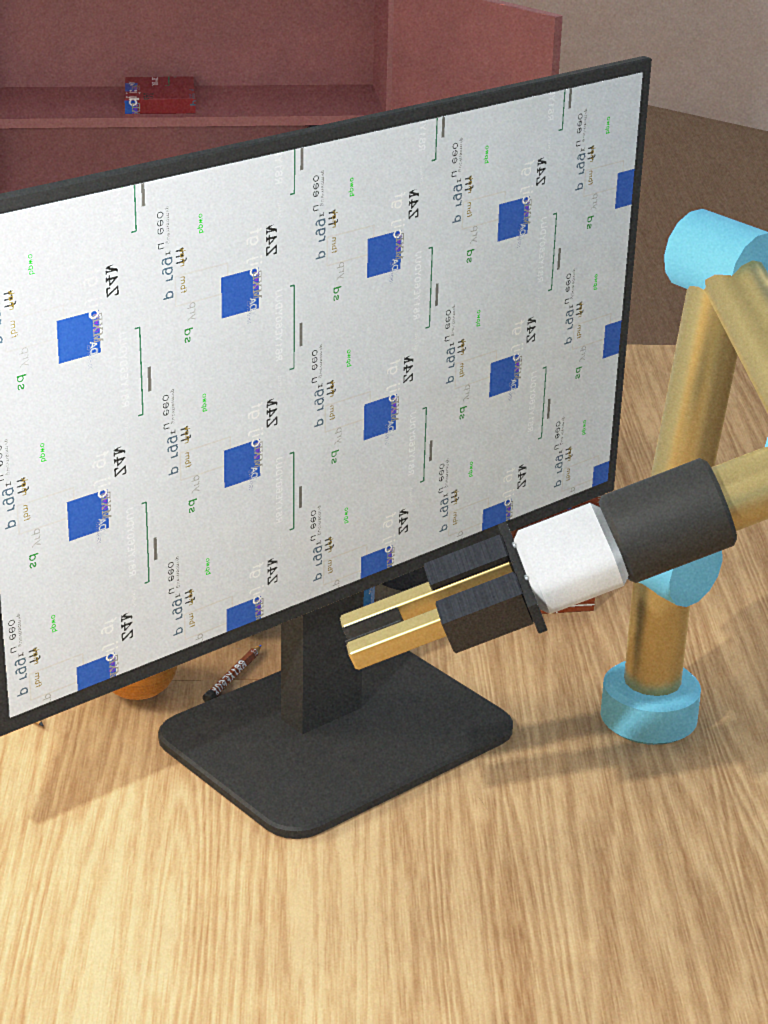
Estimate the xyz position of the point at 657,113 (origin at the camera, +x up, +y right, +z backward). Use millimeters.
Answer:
(1082, 743, -5265)

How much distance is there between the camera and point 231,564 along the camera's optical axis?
4.158 feet

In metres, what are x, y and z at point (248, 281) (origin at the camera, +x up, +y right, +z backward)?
(0.141, -0.083, -1.188)

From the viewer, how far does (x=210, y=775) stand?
1344mm

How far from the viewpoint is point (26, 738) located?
1396 millimetres

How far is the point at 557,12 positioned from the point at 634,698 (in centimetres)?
431.2

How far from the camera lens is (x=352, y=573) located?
134.8 cm

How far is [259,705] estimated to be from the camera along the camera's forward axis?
1.42 metres

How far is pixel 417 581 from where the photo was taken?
5.221 feet

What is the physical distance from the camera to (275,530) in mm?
1283

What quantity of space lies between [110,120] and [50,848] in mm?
1456

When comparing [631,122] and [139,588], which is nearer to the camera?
[139,588]

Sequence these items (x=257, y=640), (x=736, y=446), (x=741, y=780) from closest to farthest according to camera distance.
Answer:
(x=741, y=780), (x=257, y=640), (x=736, y=446)

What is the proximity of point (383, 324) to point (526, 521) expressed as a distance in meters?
0.24

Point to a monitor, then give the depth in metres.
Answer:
(307, 415), 1.263 metres

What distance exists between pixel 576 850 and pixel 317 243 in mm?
437

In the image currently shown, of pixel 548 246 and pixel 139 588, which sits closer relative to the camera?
pixel 139 588

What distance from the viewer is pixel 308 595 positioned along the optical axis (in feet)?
4.35
